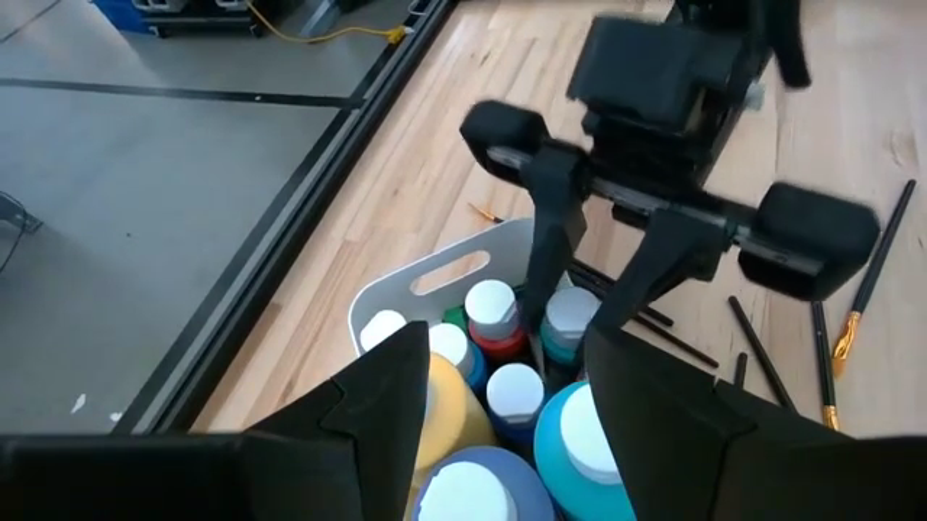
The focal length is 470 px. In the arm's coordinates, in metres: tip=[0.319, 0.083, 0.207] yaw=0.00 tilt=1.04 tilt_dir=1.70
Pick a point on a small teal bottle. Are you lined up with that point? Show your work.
Small teal bottle: at (577, 468)
Where the gripper would land if lowered vertically: (543, 447)
Error right in the image ≈ 0.011 m
Error up in the image ≈ -0.011 m
Image right, in the arm's axes = (cos(yaw), sin(yaw)) = (cos(0.00), sin(0.00)) = (1.000, 0.000)
Image up, in the arm's axes = (-sin(yaw), cos(yaw)) = (0.000, 1.000)
Move = error right × image right + error up × image up = 0.011 × (1.000, 0.000) + (-0.011) × (0.000, 1.000) = (0.011, -0.011) m
New position = tip + move = (0.319, 0.083) + (0.011, -0.011) = (0.330, 0.072) m
Length of the move = √(0.011² + (-0.011)²) = 0.016 m
Lined up (within 0.02 m)? 0.016 < 0.02, so yes
